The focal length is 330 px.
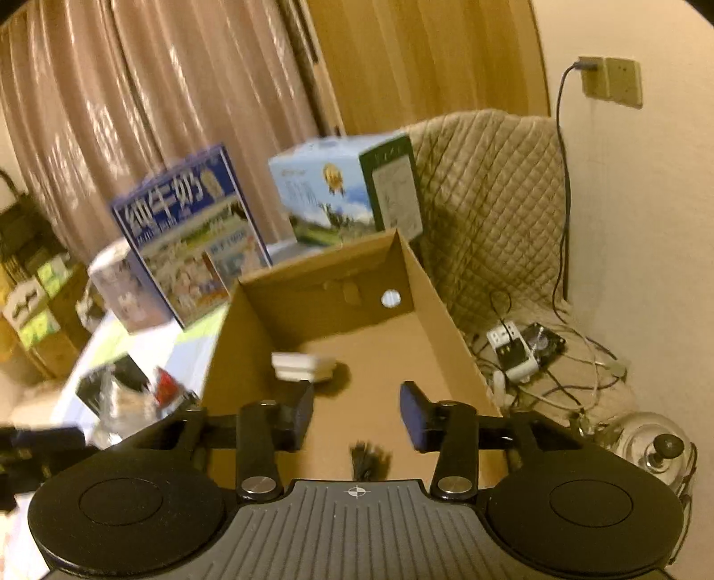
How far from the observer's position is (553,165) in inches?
24.84

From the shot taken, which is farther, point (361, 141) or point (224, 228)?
point (224, 228)

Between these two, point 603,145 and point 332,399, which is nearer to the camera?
point 332,399

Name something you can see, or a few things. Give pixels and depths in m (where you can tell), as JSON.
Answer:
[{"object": "coiled black cable", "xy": [367, 460]}, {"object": "white square case", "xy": [303, 367], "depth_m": 0.363}, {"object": "open cardboard box", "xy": [441, 312], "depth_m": 0.274}]

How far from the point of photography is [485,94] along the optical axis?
1.936 ft

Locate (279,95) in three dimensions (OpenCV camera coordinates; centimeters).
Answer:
(-33.5, -93.5, 122.3)

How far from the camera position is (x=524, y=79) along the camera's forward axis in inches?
22.13

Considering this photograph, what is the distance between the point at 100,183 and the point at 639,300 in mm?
2234

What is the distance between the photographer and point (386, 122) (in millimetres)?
626

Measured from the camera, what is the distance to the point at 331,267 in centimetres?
40.4

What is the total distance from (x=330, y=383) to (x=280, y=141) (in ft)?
4.287

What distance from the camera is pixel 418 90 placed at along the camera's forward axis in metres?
0.586

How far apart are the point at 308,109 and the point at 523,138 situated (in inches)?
38.49

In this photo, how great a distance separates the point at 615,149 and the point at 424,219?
43.4cm

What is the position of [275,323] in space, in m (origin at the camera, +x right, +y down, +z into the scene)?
(-0.109, 0.020, 0.445)

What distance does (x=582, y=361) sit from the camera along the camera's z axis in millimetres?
652

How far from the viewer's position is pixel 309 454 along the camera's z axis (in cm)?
33.3

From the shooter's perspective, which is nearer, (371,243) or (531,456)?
(531,456)
